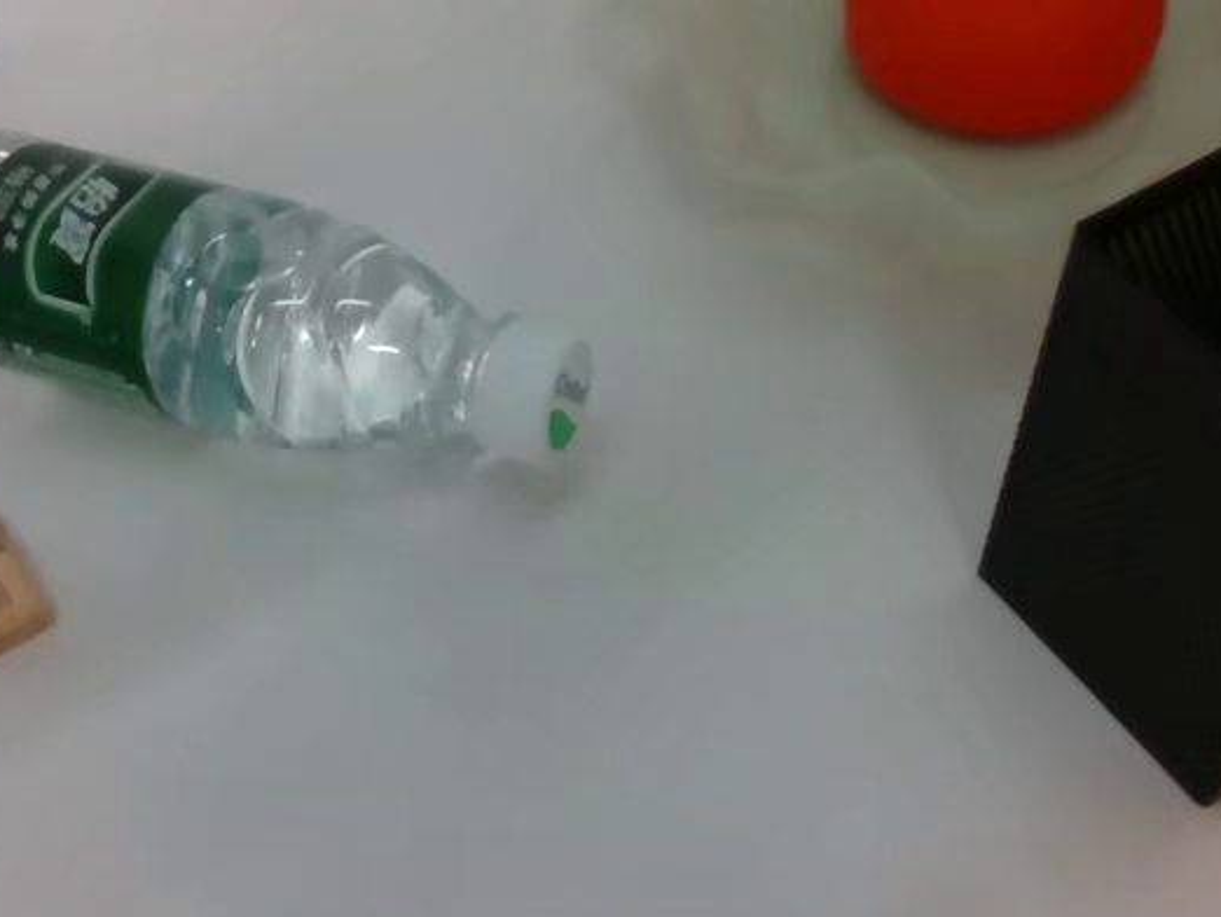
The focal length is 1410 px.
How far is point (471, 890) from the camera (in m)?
0.30
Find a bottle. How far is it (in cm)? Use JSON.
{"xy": [239, 295], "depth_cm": 32.9}
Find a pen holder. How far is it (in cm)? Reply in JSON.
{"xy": [1196, 469], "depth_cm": 23.9}
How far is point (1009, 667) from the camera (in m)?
0.32
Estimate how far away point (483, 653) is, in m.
0.33
